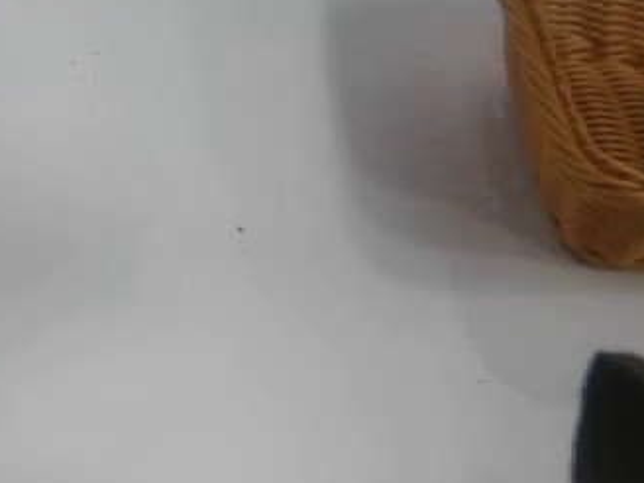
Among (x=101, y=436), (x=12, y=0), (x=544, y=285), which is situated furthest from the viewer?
(x=12, y=0)

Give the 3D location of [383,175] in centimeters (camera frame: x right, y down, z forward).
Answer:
(3.0, -3.2, 49.7)

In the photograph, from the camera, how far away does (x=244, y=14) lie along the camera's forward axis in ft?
1.836

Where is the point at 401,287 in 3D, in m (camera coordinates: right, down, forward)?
(0.035, 0.020, 0.456)

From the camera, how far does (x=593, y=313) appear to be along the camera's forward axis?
1.510 ft

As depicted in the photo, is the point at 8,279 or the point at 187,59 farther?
the point at 187,59

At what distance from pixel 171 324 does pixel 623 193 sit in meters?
0.189

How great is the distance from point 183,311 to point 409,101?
0.578 ft

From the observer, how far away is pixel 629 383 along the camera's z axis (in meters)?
0.115

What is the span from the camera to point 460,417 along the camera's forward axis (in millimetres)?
419

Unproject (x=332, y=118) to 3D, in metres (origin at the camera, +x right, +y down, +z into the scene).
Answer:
(0.005, -0.063, 0.517)

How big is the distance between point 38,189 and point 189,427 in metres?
0.143

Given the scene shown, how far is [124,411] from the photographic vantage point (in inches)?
15.80

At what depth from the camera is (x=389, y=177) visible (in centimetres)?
49.7

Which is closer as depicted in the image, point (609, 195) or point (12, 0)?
point (609, 195)

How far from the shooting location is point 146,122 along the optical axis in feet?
1.642

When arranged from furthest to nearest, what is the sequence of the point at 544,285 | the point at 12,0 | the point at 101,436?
the point at 12,0, the point at 544,285, the point at 101,436

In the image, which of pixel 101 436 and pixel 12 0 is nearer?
pixel 101 436

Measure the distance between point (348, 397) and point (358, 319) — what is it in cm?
3.9

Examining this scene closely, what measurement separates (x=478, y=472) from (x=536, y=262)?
0.113 meters

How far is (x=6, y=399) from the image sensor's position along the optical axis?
0.398 meters

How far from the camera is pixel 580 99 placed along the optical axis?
0.522 m

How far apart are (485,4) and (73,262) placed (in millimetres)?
288
